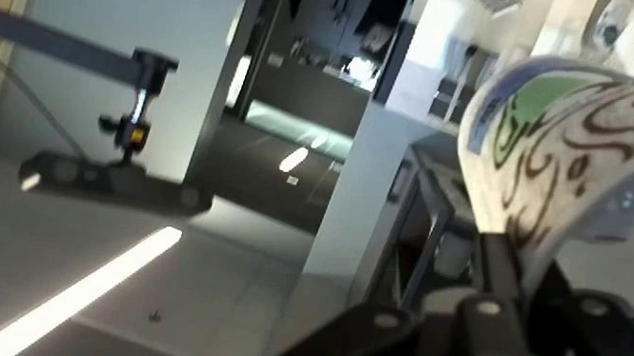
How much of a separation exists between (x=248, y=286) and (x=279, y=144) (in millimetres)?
1658

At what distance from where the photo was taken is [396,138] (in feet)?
11.058

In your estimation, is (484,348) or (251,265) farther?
(251,265)

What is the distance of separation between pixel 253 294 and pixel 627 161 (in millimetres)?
3683

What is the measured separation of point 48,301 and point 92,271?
440 millimetres

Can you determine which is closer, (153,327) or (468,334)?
(468,334)

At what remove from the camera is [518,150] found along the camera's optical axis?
17.4 cm

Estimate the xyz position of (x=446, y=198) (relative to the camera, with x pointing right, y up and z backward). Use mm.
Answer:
(366, -58, -1945)

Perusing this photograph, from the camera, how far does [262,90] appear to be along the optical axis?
5.466 metres

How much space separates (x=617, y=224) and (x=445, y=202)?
1689mm

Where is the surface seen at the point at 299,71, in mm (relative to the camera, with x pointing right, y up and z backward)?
(-123, 805, -5383)

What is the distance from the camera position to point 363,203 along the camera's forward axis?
3.486 metres

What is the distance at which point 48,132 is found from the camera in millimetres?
4619

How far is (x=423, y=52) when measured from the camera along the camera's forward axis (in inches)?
122.21

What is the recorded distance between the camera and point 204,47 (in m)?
4.078

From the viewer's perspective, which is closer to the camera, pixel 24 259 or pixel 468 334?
pixel 468 334

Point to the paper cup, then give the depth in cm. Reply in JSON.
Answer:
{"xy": [610, 138], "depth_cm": 14.6}

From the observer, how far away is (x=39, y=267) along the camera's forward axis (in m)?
3.285
